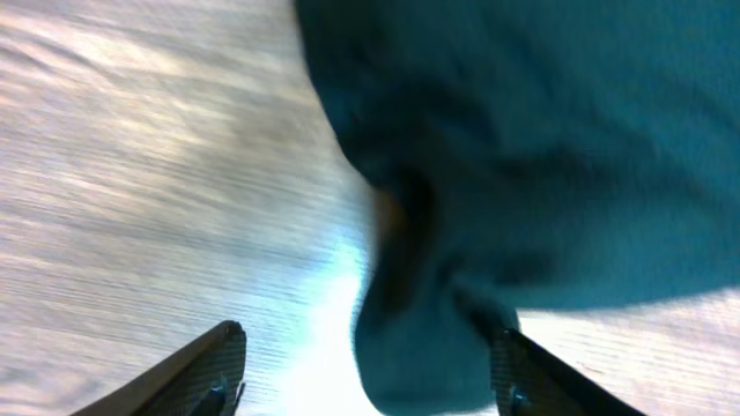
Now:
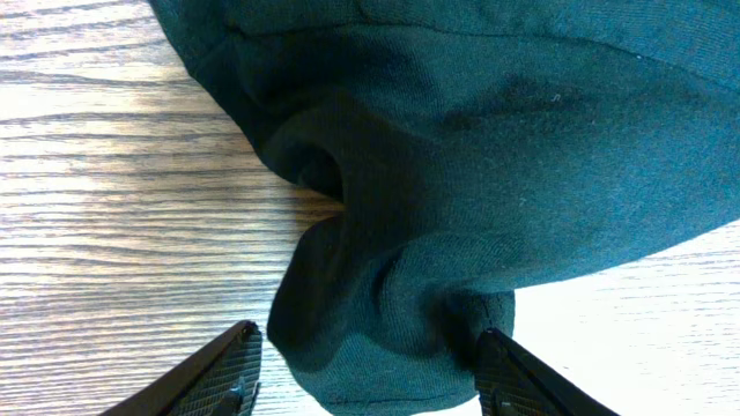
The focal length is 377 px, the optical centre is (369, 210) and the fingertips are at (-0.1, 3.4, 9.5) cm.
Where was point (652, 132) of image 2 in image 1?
[658, 209]
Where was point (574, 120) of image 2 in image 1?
[600, 186]
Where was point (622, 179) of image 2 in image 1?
[628, 237]
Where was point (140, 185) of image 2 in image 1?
[236, 149]
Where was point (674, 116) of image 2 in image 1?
[676, 201]
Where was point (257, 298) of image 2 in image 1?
[297, 265]
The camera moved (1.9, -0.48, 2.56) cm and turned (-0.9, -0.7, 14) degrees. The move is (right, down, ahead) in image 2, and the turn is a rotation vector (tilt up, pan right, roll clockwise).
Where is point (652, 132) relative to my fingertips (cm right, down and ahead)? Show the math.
Match in image 1: (658, 209)
Lens distortion: small
With the camera's turn undone = (658, 209) rotated by (0.9, 0.7, -14) degrees = (656, 132)
Shift in x = 656 - 652 = 4 px, too small to triangulate
Depth ~ 10.0 cm
Right of the camera = (x - centre x) * depth / focal length = (652 - 369) * 10.0 / 377 = 7.5 cm
Down from the camera = (y - centre y) * depth / focal length = (132 - 210) * 10.0 / 377 = -2.1 cm
Offset = (right, down, depth) - fingertips = (7.5, -2.1, 10.0) - (-0.1, 3.4, 9.5) = (7.6, -5.5, 0.5) cm
Between the fingers? no
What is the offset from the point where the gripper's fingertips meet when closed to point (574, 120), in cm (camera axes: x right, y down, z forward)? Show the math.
Match in image 1: (600, 186)
Lens distortion: small, but there's too little parallax to triangulate reliably
Depth ~ 9.8 cm
Right of the camera = (x - centre x) * depth / focal length = (574 - 369) * 9.8 / 377 = 5.3 cm
Down from the camera = (y - centre y) * depth / focal length = (120 - 210) * 9.8 / 377 = -2.3 cm
Offset = (right, down, depth) - fingertips = (5.3, -2.3, 9.8) - (-0.1, 3.4, 9.5) = (5.4, -5.7, 0.3) cm
Between the fingers? no
